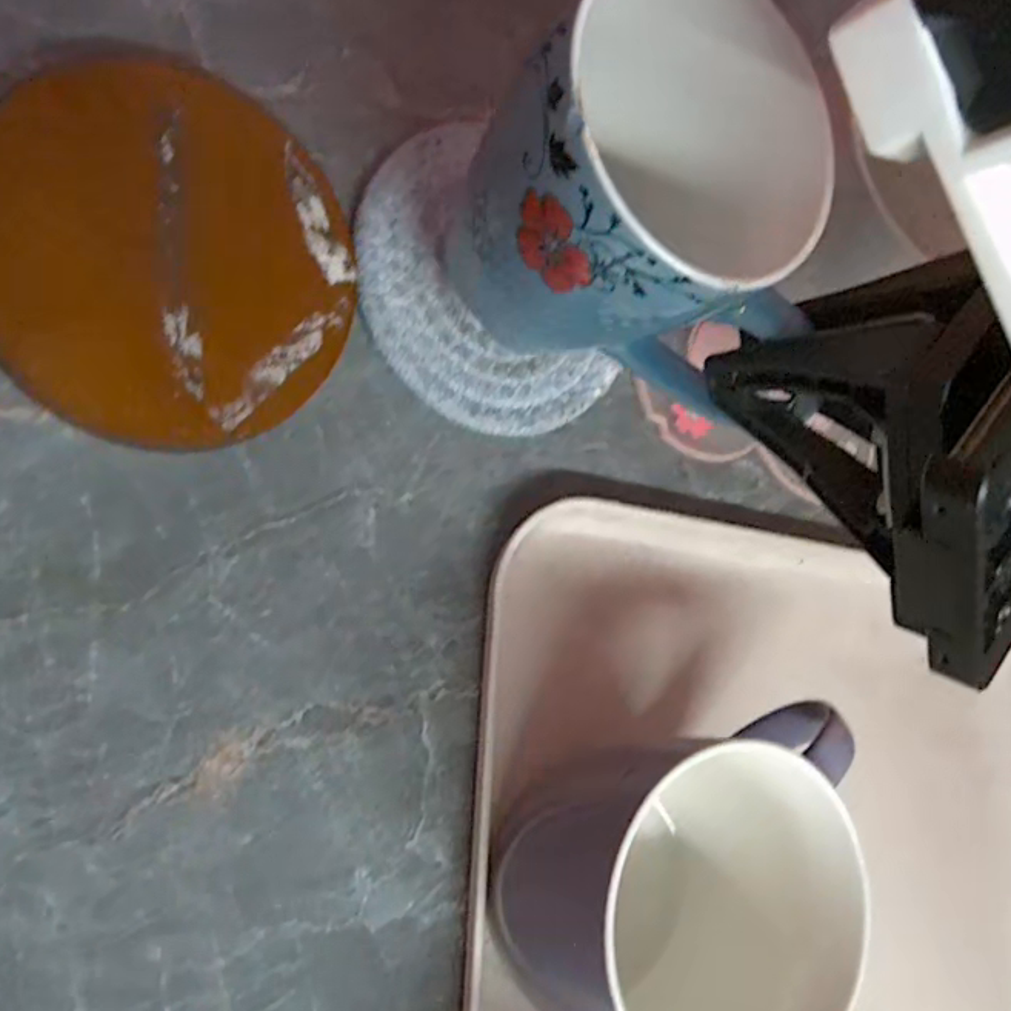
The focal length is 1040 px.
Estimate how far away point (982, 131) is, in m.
0.20
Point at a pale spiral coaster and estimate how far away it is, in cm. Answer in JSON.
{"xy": [420, 337], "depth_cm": 34.1}
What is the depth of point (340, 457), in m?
0.33
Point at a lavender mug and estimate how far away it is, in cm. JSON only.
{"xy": [567, 894], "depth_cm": 27.1}
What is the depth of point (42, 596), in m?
0.28
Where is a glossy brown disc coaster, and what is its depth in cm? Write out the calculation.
Position in the image: (133, 256)
Edges: (16, 384), (279, 122)
Apparent size = √((279 - 16)² + (384 - 122)²) = 371 px
Physical size ≈ 10.8 cm
Distance = focal length × physical size / apparent size = 1040 × 10.8 / 371 = 30.3 cm
